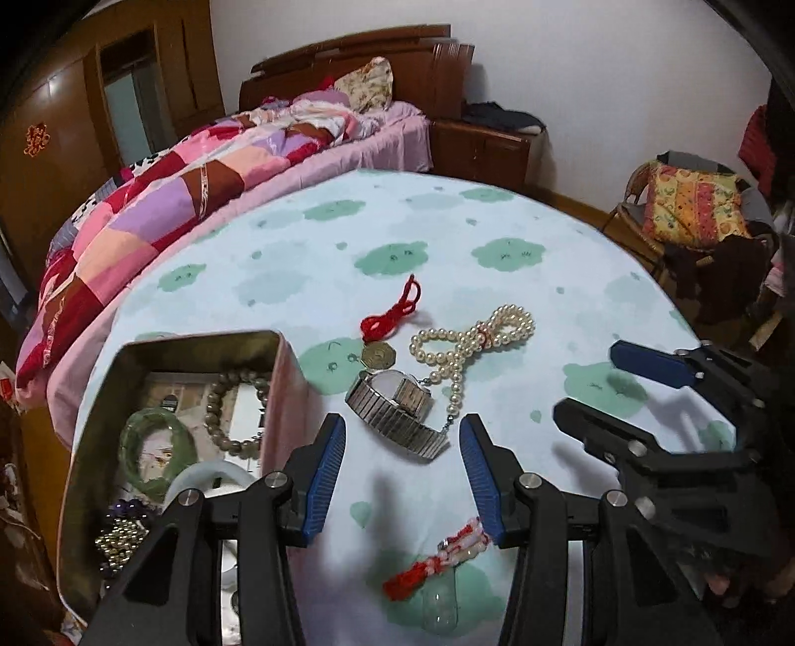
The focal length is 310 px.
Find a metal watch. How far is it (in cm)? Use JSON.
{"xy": [398, 408], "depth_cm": 15.1}
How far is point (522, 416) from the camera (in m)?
0.168
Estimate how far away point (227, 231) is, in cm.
31.5
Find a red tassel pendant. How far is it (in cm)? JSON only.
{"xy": [437, 567], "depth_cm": 11.0}
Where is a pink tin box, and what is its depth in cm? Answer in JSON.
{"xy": [288, 378], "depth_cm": 15.3}
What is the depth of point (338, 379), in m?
0.192
